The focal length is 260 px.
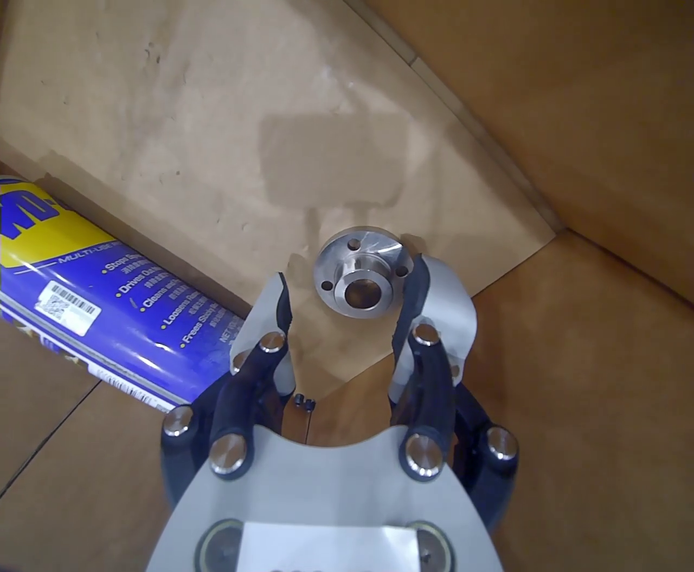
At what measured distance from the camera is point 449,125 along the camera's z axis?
10.9 cm

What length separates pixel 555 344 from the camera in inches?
3.93

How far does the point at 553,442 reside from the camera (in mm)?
81

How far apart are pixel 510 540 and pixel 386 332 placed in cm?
11.2

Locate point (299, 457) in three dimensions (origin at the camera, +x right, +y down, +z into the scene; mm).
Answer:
(-9, 41, 58)

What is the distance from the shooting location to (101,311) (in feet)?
0.371

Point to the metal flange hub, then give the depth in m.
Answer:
(359,275), 0.133 m

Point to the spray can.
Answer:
[92, 304]

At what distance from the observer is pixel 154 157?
0.422ft

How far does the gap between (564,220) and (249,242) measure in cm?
16.5

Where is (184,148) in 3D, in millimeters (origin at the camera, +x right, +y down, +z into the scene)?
(-76, -65, 125)

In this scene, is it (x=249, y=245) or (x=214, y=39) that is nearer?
(x=214, y=39)

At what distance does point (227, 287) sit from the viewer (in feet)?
0.548

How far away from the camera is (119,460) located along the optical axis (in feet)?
0.403

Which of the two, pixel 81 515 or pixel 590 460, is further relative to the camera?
pixel 81 515

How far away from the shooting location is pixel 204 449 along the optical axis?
6.8 centimetres

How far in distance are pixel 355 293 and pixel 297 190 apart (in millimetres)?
62

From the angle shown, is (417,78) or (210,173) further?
(210,173)

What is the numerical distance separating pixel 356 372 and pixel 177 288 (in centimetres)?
13.3
